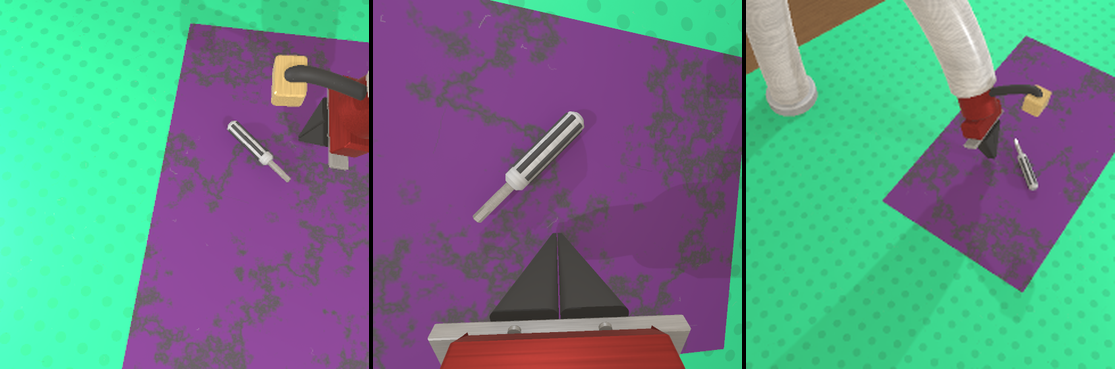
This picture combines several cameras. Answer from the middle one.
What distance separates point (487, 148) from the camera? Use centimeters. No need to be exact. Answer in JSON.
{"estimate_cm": 13}
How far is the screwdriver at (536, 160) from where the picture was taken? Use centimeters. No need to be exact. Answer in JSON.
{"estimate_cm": 13}
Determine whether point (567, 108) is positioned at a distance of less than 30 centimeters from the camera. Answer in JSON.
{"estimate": true}
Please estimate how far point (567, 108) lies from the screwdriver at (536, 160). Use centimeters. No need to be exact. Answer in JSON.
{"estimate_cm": 5}
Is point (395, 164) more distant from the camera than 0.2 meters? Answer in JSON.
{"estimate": false}
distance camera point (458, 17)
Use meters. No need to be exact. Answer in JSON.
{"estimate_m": 0.13}
